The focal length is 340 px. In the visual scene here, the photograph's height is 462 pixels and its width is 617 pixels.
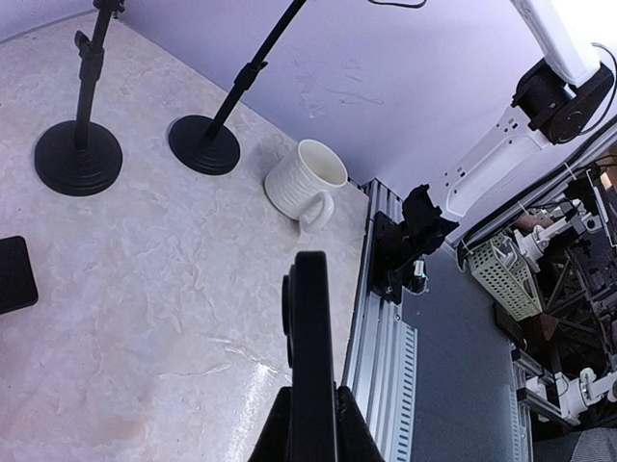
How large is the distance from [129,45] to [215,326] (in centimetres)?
53.1

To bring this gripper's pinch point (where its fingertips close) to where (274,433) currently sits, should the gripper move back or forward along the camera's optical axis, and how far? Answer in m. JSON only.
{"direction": "back", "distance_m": 0.026}

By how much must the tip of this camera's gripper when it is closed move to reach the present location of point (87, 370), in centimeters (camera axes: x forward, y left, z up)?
(14.0, 19.3, -6.9)

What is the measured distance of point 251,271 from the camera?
407 millimetres

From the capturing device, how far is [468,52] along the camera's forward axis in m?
0.534

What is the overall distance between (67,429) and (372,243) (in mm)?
523

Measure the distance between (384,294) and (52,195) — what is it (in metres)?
0.479

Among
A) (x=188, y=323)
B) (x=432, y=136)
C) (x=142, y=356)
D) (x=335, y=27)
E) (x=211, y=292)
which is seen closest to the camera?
(x=142, y=356)

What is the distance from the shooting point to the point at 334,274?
49.4 cm

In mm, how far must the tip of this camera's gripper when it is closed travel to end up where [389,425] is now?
373

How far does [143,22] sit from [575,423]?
1.568 meters

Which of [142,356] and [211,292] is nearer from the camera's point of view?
[142,356]

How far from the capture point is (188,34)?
605mm

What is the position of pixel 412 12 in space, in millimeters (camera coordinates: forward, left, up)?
(512, -186, 398)

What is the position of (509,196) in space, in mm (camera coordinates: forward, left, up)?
(698, -465, 82)

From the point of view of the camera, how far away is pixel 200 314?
0.335 meters

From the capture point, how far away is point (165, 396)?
265mm

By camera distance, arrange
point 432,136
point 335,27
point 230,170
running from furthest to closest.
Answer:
1. point 432,136
2. point 335,27
3. point 230,170

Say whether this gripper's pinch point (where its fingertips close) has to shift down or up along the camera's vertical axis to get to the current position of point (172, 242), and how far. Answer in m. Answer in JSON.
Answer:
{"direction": "up", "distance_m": 0.039}

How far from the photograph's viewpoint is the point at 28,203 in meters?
0.269

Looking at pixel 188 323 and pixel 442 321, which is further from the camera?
pixel 442 321

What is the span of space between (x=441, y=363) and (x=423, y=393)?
8.6cm

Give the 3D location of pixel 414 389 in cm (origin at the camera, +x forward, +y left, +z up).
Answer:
(45.3, -15.5, -23.4)

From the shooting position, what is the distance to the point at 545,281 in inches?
126.16

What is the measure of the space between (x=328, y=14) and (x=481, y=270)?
66.9 cm

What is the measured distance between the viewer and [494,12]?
46.8 centimetres
